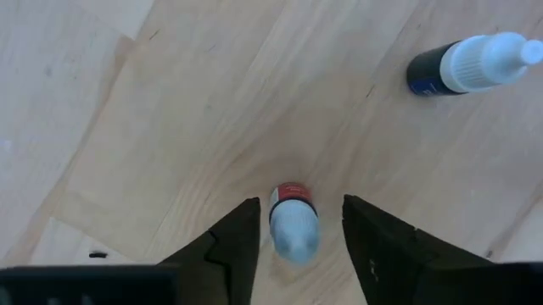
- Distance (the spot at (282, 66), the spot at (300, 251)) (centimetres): 7.5
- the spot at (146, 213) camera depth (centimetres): 12.8
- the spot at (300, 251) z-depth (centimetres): 8.9
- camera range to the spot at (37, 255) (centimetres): 13.1
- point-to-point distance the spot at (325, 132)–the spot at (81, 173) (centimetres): 11.3
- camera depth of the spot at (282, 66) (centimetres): 11.7
